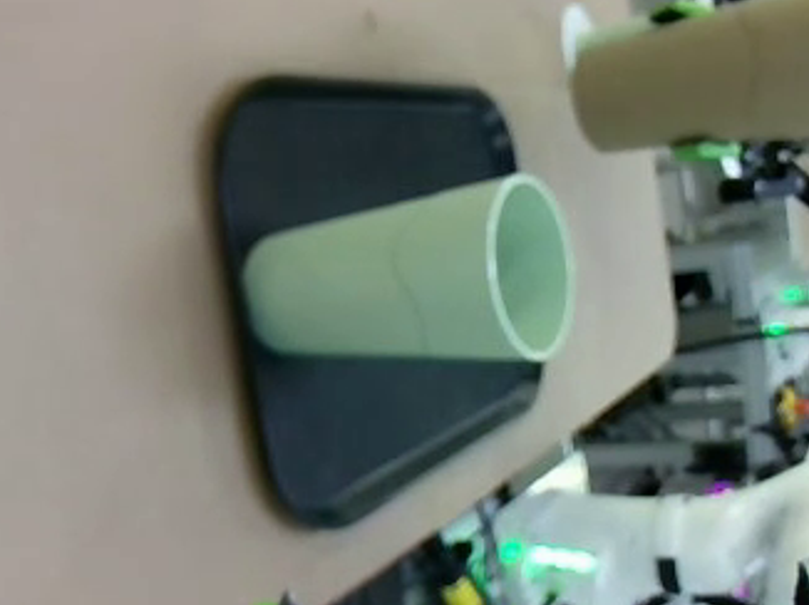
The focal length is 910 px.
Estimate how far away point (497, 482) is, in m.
0.691
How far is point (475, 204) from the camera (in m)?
0.398
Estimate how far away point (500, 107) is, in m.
0.727
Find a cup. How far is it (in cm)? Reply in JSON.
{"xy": [457, 273], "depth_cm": 39.0}
